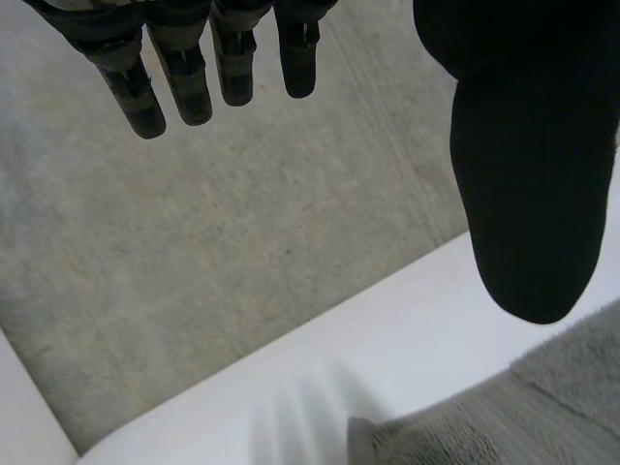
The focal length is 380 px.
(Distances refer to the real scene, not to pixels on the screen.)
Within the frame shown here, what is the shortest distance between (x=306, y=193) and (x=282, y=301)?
154mm

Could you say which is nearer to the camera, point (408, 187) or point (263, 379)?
point (263, 379)

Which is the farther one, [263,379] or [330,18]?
[330,18]

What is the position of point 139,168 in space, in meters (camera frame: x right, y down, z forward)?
(-0.222, -0.088, 0.493)

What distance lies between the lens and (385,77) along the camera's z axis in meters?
0.550

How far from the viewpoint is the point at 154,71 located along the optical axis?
0.493 metres

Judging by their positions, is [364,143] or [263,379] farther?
[364,143]

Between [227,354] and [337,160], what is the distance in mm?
307

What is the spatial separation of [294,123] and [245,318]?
27.6 centimetres

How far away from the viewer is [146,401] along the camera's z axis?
19.33 inches

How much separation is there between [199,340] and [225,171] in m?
0.228

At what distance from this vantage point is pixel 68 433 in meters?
0.472

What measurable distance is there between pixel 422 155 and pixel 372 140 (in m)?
0.080

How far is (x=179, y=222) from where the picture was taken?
1.646 ft

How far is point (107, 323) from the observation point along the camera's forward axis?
1.588ft

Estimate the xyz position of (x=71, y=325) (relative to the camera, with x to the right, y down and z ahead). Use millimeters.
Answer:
(-303, 114, 476)

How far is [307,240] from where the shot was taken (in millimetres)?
533

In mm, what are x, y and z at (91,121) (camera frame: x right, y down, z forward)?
(-280, -146, 482)

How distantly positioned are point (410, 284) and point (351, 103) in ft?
0.876

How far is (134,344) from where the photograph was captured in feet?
1.606

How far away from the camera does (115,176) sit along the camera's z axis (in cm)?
48.7
